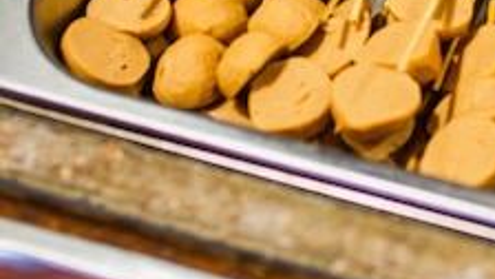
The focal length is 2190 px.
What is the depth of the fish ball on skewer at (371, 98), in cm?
89.8
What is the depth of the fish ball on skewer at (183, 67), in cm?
92.1
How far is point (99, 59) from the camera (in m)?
0.92
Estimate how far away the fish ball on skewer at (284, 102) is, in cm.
90.7
